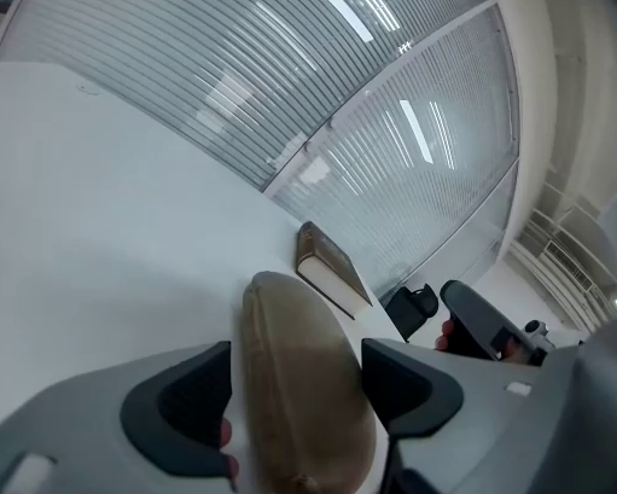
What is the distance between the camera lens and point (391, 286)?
1.18 meters

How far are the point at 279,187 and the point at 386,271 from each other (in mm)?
821

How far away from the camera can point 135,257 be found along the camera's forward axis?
4.22 inches

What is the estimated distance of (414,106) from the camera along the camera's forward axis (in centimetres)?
49.7

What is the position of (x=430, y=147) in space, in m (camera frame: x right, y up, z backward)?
(0.496, 0.406, -0.616)

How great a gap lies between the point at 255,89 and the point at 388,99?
401 mm

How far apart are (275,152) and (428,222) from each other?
0.86 m

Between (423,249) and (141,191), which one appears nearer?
(141,191)

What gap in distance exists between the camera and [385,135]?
541 millimetres

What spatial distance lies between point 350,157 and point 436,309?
126.0cm

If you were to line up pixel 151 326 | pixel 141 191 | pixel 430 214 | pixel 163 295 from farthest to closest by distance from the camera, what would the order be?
1. pixel 430 214
2. pixel 141 191
3. pixel 163 295
4. pixel 151 326

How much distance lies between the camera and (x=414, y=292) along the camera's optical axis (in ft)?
3.69

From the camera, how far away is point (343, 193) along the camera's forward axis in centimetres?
63.2

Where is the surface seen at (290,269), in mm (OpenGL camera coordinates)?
(-29, -37, -291)

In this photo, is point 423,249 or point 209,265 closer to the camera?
point 209,265

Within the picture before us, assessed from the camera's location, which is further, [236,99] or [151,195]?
[236,99]

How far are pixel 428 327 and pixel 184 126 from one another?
3.49 m

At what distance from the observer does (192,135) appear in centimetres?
37.8

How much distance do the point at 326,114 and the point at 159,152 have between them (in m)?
0.43

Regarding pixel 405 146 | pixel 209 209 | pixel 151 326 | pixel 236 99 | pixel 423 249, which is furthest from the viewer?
pixel 423 249

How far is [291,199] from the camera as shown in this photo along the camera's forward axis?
580mm

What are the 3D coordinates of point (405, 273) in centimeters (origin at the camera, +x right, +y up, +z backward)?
(64.7, -17.4, -113.3)

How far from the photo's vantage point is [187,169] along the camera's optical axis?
27.0cm
